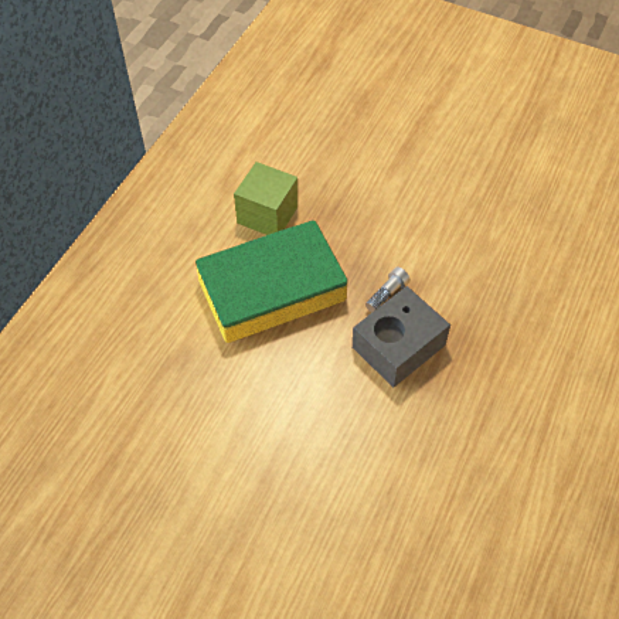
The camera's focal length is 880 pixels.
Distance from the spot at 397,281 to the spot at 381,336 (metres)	0.063
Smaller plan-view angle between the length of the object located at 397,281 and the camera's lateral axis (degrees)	49
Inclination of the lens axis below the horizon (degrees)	58
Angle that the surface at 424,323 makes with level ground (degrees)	0
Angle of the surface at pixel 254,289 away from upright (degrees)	90
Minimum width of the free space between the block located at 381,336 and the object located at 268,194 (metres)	0.129
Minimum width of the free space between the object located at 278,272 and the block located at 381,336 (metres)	0.038
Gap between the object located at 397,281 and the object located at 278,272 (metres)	0.019
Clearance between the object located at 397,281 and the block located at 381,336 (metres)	0.009
